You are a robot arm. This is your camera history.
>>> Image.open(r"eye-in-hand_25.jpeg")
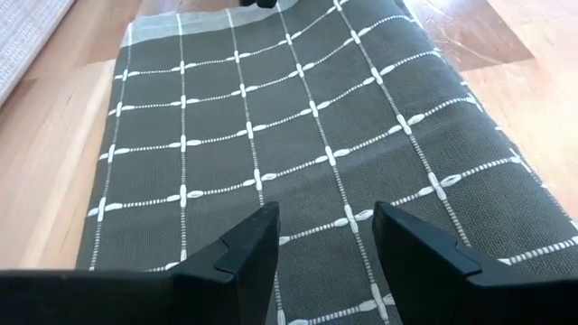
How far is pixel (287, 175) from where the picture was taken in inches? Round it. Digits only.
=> 6
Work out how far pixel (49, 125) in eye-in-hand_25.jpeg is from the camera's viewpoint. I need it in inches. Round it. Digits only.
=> 8
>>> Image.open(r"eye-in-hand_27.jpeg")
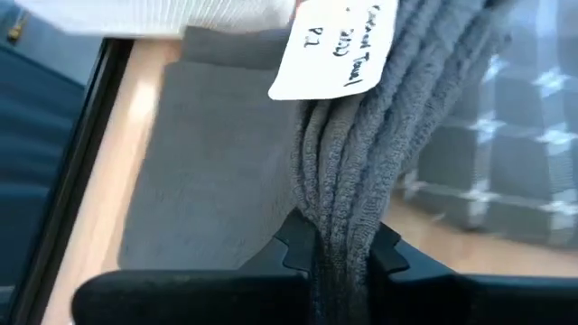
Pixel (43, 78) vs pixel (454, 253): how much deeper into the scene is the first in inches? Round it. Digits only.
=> 37
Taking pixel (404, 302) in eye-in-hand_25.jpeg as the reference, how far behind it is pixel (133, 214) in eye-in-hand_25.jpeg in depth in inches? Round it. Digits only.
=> 3
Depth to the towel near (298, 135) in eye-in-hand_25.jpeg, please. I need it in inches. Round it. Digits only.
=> 6
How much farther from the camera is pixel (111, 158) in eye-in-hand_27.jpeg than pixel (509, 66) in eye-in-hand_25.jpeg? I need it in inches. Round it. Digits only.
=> 5
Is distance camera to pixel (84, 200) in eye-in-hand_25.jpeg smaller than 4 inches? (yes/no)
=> No
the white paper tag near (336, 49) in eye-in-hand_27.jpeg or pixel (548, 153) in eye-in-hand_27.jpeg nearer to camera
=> white paper tag near (336, 49) in eye-in-hand_27.jpeg
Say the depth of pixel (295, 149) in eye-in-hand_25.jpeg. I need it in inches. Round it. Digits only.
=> 6
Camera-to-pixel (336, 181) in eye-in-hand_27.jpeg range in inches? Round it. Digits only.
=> 3
